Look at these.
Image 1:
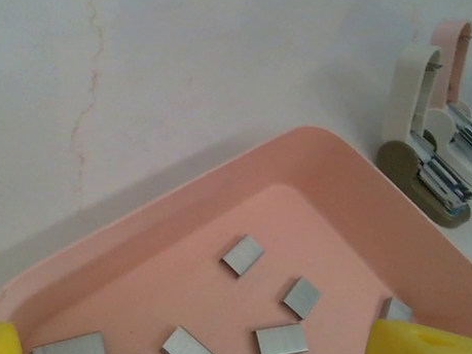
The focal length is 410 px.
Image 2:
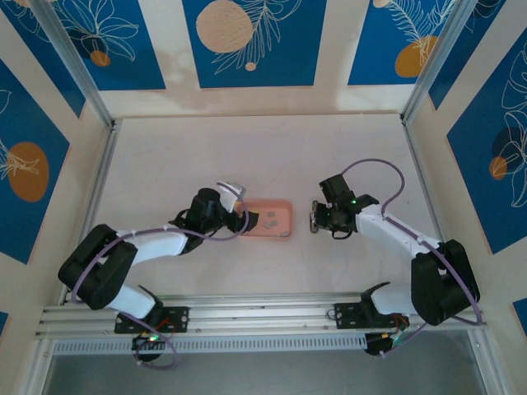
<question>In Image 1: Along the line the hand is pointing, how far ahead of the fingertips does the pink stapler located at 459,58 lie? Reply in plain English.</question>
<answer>The gripper's remaining advance to be level with the pink stapler located at 459,58 is 204 mm.</answer>
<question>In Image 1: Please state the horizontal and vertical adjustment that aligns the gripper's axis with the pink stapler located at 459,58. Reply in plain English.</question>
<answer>The end effector points straight at the pink stapler located at 459,58 after shifting 174 mm right and 37 mm up.</answer>
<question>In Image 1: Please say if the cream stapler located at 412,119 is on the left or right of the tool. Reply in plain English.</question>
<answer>Aligning the TCP with the cream stapler located at 412,119 requires a shift to the right.</answer>
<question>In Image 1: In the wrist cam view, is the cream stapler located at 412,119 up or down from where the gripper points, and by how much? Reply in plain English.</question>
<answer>Seen from the wrist camera, the cream stapler located at 412,119 sits off the gripper axis vertically, at 6 mm up.</answer>
